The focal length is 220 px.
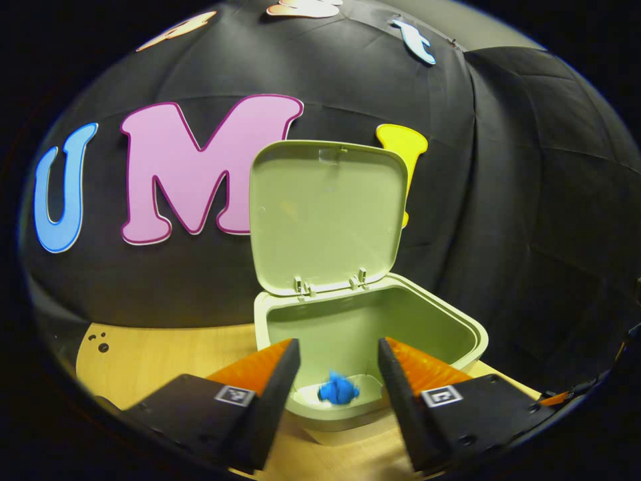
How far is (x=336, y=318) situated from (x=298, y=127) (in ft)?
1.28

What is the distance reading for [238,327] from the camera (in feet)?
1.74

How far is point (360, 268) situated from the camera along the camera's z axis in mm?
298

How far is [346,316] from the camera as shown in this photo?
1.016ft

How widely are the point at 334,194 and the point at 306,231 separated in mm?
60

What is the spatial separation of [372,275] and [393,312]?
7.7cm

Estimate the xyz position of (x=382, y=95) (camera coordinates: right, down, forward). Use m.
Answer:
(0.137, -0.397, 0.386)

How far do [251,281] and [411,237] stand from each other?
447 millimetres

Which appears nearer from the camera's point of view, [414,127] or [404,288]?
[404,288]

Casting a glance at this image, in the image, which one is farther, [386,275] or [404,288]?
[386,275]

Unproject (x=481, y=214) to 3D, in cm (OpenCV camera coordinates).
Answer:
(53.8, -10.7, 56.6)

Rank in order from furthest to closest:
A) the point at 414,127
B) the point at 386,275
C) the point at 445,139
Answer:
the point at 445,139, the point at 414,127, the point at 386,275

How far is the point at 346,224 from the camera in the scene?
0.27m

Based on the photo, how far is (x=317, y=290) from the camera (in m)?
0.28

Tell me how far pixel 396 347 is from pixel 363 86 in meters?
0.54

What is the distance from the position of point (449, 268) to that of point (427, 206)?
1.068ft

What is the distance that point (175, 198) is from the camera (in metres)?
0.33

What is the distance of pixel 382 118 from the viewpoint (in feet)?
1.34

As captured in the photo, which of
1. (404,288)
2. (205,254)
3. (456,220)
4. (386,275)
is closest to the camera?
(404,288)

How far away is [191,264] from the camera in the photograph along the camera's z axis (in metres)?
0.39

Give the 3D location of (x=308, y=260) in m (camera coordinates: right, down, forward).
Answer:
(-0.015, 0.028, 0.267)

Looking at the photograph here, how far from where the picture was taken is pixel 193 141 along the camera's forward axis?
302 mm

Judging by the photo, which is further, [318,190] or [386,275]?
[386,275]
